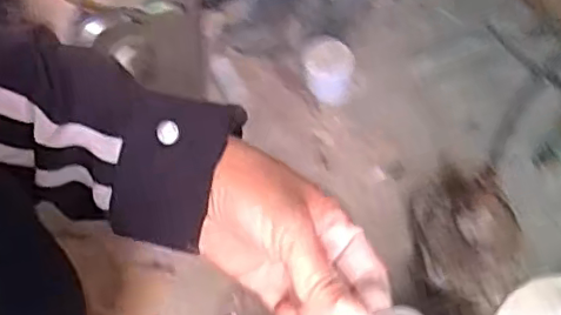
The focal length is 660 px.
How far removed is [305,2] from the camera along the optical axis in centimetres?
72.5

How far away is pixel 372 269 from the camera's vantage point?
0.342 m

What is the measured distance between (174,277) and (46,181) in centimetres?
28.7

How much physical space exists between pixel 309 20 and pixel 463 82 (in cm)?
18.2

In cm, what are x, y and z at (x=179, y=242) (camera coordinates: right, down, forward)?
(-5.2, 4.4, 34.5)

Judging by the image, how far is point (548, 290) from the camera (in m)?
0.274

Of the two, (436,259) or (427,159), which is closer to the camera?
(436,259)

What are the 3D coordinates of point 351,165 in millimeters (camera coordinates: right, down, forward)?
(71, 8, 663)

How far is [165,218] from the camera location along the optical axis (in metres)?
0.336

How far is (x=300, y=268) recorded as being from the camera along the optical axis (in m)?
0.320

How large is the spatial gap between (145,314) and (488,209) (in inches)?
12.06

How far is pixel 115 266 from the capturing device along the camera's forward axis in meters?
0.617

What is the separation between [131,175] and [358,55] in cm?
40.8

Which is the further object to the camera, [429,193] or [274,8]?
[274,8]

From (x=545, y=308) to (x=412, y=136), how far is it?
0.418 m

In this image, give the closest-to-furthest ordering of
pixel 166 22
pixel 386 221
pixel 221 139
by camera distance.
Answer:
pixel 221 139 → pixel 386 221 → pixel 166 22

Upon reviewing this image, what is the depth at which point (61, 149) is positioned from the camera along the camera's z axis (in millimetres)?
325

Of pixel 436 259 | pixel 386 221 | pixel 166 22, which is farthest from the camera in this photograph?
pixel 166 22

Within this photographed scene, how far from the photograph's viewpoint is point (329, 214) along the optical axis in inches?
13.76

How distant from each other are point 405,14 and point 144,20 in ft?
0.949

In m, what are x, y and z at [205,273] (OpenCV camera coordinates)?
(-0.067, 0.104, 0.600)

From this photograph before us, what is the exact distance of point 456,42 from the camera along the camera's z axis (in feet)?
2.274
